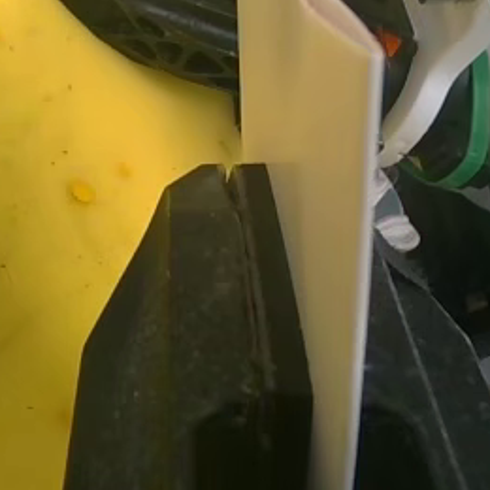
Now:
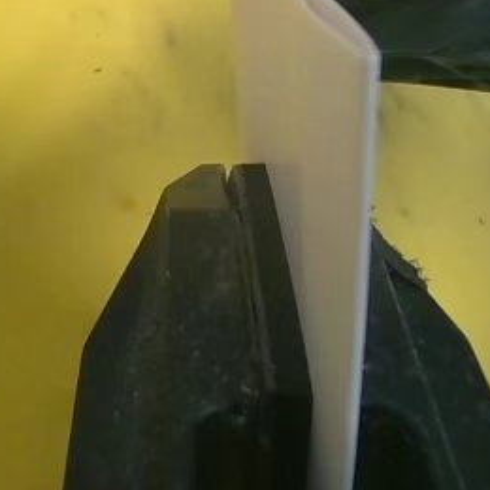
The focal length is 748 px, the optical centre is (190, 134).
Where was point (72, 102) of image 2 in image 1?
out of view
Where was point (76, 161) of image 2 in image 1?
out of view
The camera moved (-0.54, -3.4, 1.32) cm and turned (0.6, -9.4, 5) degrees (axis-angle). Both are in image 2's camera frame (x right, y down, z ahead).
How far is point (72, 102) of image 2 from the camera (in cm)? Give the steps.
Match in image 1: out of view, so can't triangulate
Estimated depth ≈ 17.1 cm
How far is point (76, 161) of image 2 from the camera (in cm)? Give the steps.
Match in image 1: out of view, so can't triangulate
Estimated depth ≈ 16.2 cm
